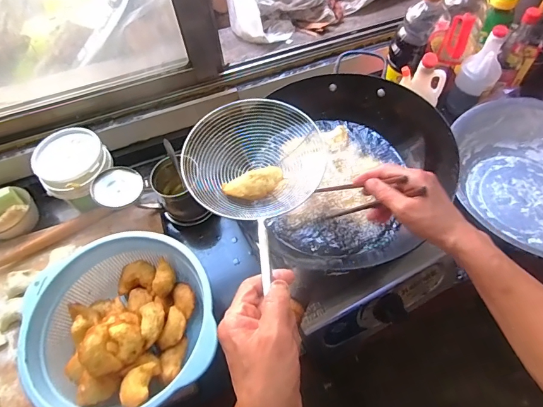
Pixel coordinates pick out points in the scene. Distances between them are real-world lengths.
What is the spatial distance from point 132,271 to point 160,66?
0.42m

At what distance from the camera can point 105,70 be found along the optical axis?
0.91 meters

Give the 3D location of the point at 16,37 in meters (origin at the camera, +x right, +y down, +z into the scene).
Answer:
(-0.702, -0.461, 1.050)

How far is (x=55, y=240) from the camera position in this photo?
2.512 ft

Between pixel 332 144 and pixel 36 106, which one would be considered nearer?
pixel 332 144

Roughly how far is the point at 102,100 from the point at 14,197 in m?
0.27

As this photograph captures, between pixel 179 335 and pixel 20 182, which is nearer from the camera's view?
pixel 179 335

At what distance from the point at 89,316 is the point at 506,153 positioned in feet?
2.96

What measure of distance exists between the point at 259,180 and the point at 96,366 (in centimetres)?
34.9

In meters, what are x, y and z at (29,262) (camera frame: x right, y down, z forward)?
(-0.453, 0.110, 0.736)

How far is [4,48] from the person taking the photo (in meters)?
1.04

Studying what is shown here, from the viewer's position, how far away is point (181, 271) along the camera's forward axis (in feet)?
2.16

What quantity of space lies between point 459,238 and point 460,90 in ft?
1.97

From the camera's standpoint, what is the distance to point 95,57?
93.4 centimetres

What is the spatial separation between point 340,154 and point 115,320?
17.69 inches

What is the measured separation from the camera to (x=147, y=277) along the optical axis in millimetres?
676

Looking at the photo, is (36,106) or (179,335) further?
(36,106)

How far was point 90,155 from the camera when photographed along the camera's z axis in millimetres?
735

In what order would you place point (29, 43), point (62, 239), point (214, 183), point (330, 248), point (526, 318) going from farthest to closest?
1. point (29, 43)
2. point (62, 239)
3. point (330, 248)
4. point (214, 183)
5. point (526, 318)

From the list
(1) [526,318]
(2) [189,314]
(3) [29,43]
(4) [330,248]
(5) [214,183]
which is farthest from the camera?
(3) [29,43]

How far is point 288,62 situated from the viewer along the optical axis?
2.838 feet

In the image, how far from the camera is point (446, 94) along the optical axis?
0.88 metres

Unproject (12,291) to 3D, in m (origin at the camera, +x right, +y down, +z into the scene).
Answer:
(-0.472, 0.160, 0.720)
